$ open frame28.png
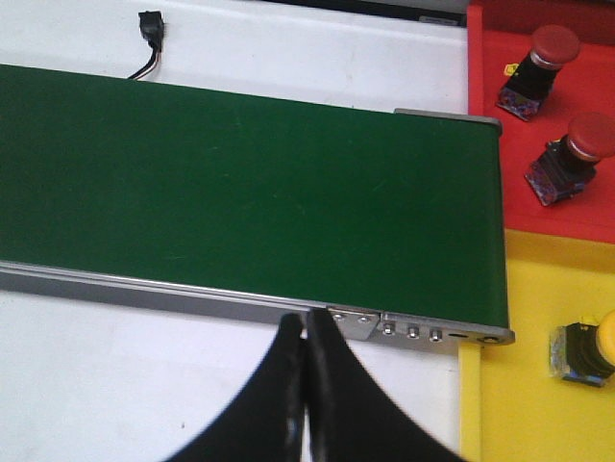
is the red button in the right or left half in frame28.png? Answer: right
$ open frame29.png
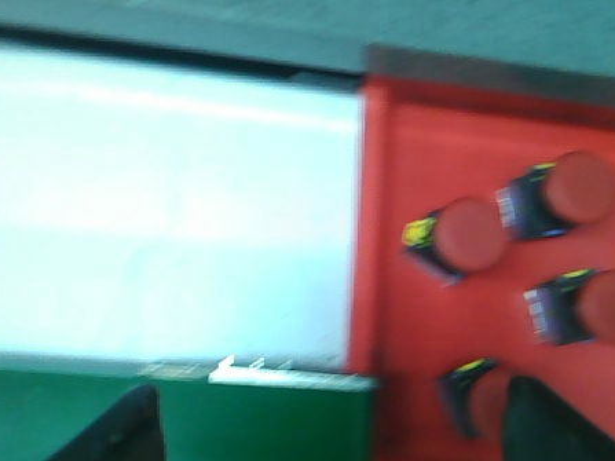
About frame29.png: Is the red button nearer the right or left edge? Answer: right
